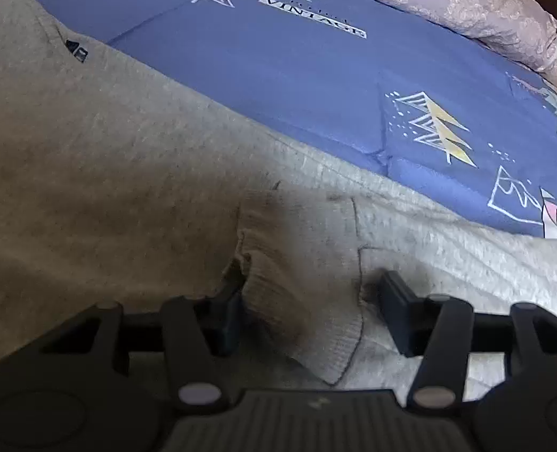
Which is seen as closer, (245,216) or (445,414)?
(445,414)

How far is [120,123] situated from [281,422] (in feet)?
0.592

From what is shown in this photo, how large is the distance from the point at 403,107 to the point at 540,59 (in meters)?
0.656

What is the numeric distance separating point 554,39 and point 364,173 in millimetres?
845

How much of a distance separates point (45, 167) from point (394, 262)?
0.527 feet

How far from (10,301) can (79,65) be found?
164 millimetres

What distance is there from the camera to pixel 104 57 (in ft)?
0.755

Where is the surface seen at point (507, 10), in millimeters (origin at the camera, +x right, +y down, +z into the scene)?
(497, -467, 679)

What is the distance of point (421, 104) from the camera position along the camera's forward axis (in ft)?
1.275

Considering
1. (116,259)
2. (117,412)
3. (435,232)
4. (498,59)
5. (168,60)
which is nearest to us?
(117,412)

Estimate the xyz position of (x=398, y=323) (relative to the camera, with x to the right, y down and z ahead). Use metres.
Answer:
(0.032, 0.027, 0.103)

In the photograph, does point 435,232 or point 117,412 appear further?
point 435,232

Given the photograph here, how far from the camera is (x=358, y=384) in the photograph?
114mm

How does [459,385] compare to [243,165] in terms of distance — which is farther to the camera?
[243,165]

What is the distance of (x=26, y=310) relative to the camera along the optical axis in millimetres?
118

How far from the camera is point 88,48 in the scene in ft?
0.760

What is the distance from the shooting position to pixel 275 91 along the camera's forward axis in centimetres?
31.1

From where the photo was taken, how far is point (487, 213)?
272mm

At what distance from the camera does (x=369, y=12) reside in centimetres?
62.1

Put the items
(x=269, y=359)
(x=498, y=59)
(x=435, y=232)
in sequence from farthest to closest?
(x=498, y=59)
(x=435, y=232)
(x=269, y=359)

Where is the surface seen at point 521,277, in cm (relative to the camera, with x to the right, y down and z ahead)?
(12.3, 2.9, 17.7)

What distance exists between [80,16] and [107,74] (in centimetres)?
17.7

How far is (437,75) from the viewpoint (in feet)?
1.578
